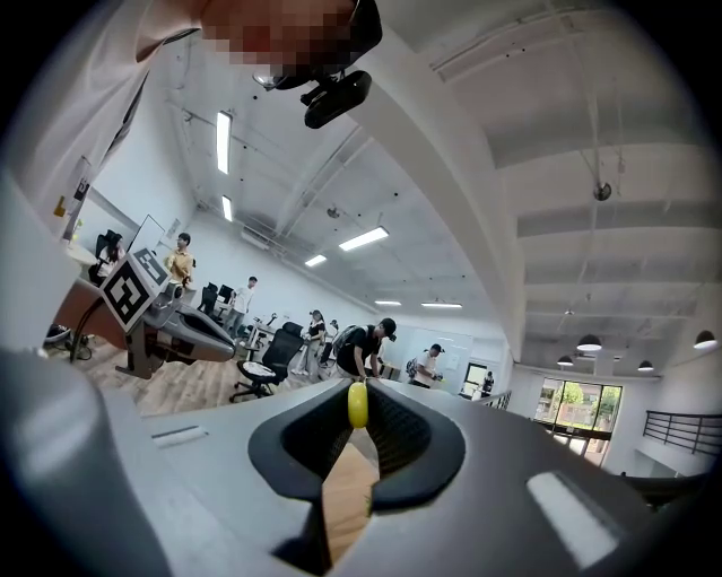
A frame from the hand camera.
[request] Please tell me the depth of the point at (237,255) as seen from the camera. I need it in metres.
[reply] That's 4.61 m.
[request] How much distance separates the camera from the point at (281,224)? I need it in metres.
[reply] The point at (281,224) sits about 4.24 m away.
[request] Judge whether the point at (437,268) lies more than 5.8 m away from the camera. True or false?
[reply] False
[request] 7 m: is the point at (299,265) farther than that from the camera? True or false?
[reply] False
